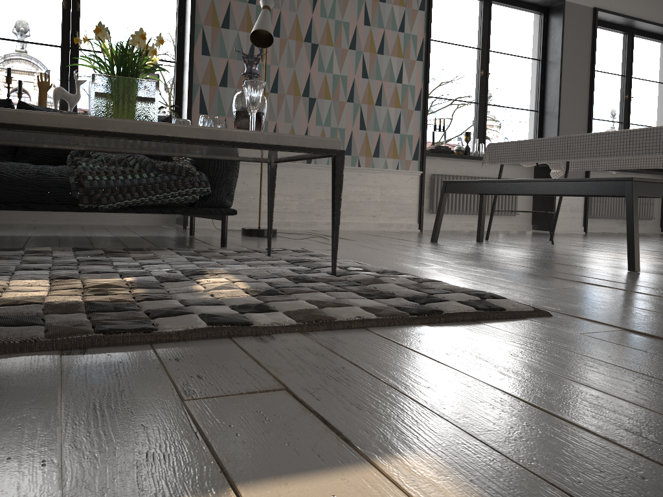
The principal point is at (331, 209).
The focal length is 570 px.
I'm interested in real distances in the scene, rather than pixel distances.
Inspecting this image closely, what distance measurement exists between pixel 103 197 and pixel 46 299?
151cm

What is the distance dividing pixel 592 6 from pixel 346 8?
10.6 ft

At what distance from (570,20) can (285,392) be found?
673 cm

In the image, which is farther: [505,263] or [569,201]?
[569,201]

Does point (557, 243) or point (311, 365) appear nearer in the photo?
point (311, 365)

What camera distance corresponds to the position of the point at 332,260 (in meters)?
2.03

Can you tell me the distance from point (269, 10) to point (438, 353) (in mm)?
3418

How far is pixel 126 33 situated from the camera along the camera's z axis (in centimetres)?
3347

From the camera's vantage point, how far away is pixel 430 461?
2.14ft

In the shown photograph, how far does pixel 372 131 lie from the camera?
5444 mm

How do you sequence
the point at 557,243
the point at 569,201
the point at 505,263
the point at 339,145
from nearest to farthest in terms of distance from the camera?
the point at 339,145, the point at 505,263, the point at 557,243, the point at 569,201

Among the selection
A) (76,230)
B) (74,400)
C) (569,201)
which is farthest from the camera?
(569,201)

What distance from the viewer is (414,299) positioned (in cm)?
160

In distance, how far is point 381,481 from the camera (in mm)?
601

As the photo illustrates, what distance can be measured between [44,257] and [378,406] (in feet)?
6.18

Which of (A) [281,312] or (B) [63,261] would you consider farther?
(B) [63,261]

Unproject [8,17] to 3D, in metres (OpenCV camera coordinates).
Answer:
(-17.43, -10.37, 30.87)

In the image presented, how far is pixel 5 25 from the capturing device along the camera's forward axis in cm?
3082

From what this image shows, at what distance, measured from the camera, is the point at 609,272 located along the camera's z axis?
2.67m

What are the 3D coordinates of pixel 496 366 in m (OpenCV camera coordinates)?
(0.30, 0.29, 1.05)

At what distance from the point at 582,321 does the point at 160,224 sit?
4.00 m

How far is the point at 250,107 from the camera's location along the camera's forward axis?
87.1 inches

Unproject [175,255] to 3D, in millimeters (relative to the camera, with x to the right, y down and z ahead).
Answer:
(-674, 201, 2468)
